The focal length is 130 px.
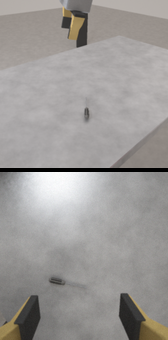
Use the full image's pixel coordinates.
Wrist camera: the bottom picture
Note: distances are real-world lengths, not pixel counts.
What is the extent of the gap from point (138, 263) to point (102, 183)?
0.745 feet

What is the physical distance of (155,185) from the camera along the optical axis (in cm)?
34.0

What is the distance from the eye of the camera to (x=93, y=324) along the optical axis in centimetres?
34.8

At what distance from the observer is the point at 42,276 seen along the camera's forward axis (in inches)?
12.50

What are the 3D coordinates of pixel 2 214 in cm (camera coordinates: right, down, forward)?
(-19.1, -9.8, 29.3)

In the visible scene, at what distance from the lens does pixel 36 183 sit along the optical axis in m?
0.30

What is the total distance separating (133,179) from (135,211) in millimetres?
78

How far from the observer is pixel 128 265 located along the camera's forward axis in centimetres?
34.8

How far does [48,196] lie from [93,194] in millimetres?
110

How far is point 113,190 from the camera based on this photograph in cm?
32.5

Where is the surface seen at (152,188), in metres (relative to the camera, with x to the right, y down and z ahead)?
(0.178, -0.175, 0.340)

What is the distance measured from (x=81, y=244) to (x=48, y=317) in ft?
0.68

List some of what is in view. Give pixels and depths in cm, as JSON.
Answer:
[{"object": "screwdriver", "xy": [61, 282], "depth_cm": 31.3}]

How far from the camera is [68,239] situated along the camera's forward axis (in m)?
0.32

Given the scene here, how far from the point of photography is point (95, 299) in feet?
1.12
